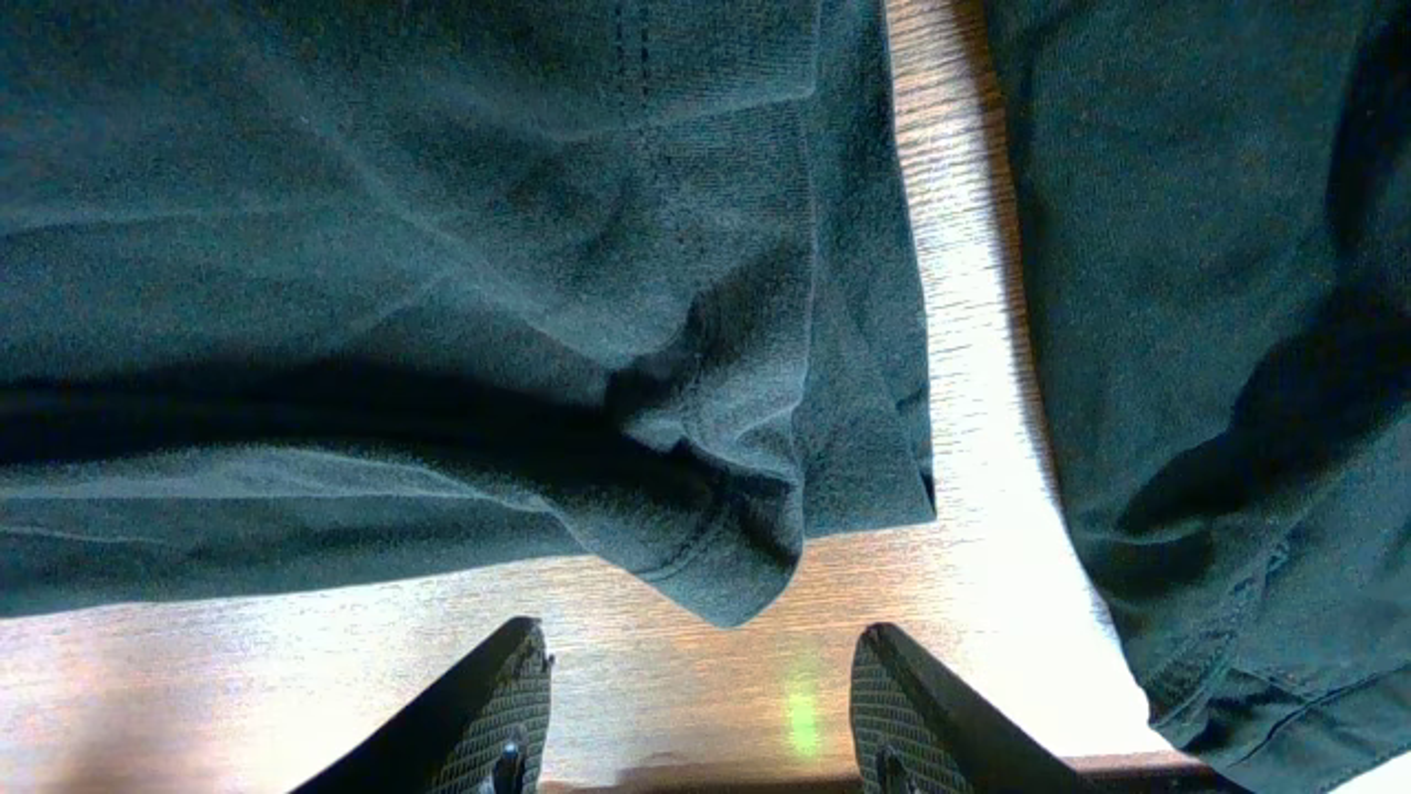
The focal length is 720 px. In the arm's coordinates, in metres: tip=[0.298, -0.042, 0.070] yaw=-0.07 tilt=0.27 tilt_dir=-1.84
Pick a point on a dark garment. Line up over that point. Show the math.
Dark garment: pixel (644, 287)
Going straight down, the gripper lands at: (714, 404)
Gap right in the picture: about -0.013 m
Gap up in the picture: about 0.022 m
Picture right, in the arm's axes = (cos(yaw), sin(yaw)) = (cos(-0.07), sin(-0.07)) = (0.998, -0.070)
Picture up, in the arm's axes = (-sin(yaw), cos(yaw)) = (0.070, 0.998)
Move = gap right * picture right + gap up * picture up = -0.013 * (0.998, -0.070) + 0.022 * (0.070, 0.998) = (-0.011, 0.023) m
New position = tip + move = (0.298, -0.042) + (-0.011, 0.023) = (0.287, -0.019) m
Length of the move = sqrt((-0.011)^2 + 0.023^2) = 0.025 m
Lined up before moving (within 0.02 m)? 0.025 >= 0.02, so no
